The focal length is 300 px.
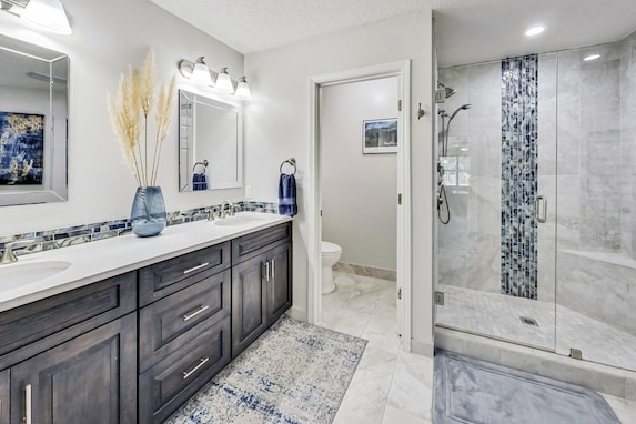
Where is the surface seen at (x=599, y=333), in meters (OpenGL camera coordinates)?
(2.07, -0.90, -2.25)

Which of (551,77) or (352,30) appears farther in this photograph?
(551,77)

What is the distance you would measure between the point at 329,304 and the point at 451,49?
2.55 m

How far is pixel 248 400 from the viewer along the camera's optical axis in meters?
1.60

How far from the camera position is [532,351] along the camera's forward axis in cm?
199

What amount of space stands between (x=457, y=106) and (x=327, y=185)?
1.65 metres

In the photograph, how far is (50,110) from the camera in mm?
1411

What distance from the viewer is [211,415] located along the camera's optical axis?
1.48m

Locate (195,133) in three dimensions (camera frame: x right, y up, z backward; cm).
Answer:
(-94, 59, -223)

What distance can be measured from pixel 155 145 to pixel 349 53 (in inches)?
61.4

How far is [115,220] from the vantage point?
5.58ft

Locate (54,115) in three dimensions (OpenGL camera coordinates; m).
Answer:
(-1.31, 0.48, -1.42)

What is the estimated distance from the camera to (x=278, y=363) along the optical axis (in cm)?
193

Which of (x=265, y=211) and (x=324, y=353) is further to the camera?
(x=265, y=211)

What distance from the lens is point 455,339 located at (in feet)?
7.05

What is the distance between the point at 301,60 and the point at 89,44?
1.46 m

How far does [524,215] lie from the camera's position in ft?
9.52

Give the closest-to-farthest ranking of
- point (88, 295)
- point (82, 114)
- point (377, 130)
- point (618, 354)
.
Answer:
point (88, 295) → point (82, 114) → point (618, 354) → point (377, 130)

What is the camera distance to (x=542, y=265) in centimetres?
286

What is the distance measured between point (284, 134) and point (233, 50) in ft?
2.88

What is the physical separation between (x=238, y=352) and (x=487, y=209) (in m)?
2.65

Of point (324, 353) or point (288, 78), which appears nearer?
point (324, 353)

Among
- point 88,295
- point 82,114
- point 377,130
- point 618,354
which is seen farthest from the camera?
point 377,130
